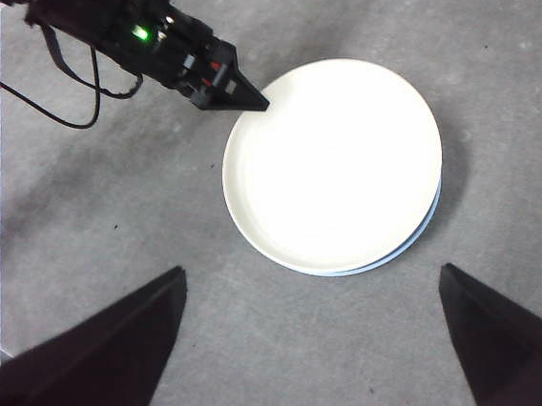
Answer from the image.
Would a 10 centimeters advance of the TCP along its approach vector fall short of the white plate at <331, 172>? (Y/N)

Y

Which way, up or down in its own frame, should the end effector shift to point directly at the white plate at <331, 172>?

down

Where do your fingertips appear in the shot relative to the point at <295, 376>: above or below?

above

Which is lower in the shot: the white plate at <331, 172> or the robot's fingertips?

the robot's fingertips

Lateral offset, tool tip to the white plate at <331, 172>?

right: 1.8 centimeters

